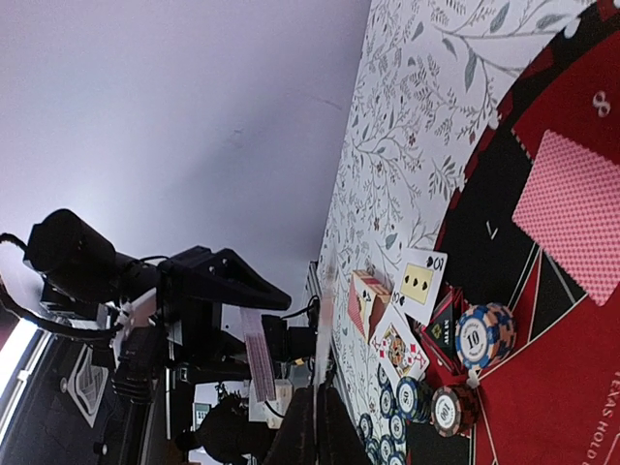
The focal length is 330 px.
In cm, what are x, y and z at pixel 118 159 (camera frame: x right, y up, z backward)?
(-40.9, 15.1, -60.8)

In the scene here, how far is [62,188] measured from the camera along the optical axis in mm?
611

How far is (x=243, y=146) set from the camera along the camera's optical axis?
64.5 cm

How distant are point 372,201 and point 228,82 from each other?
365 mm

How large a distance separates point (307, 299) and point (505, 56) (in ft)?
2.31

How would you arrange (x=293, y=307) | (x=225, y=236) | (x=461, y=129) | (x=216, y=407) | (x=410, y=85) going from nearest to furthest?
(x=461, y=129) < (x=410, y=85) < (x=225, y=236) < (x=293, y=307) < (x=216, y=407)

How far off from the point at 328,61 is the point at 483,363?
58.2 centimetres

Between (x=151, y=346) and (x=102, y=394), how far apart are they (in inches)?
181.16

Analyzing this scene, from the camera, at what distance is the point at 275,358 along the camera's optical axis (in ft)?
1.88

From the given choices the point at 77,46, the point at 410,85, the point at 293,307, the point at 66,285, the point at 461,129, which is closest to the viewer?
the point at 66,285

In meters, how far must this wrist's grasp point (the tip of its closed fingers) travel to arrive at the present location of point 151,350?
0.14

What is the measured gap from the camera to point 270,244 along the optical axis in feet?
2.53

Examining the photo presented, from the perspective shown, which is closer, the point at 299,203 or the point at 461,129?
the point at 461,129

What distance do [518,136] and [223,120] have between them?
55.1 cm

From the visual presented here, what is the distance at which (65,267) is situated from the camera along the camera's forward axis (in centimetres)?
19.9

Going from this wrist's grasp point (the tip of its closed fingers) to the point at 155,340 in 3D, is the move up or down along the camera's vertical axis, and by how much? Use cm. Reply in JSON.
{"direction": "down", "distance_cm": 2.0}

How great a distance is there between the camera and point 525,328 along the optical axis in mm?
167

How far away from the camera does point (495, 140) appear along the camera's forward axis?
206 mm

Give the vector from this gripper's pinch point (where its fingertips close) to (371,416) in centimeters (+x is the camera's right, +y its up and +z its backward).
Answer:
(7.4, -18.3, -27.7)

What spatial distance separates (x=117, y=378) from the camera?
16.1 cm

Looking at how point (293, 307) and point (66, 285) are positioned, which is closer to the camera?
point (66, 285)

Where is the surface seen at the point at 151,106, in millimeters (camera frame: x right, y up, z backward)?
(-316, 245, -569)

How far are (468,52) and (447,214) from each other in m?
0.14

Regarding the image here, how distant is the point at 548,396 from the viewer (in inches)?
5.39

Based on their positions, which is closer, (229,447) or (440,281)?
(440,281)

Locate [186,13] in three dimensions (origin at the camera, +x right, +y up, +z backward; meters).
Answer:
(-0.233, 0.403, -0.492)

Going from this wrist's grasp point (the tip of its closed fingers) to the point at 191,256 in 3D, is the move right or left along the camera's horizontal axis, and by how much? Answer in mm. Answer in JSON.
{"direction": "left", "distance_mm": 98}
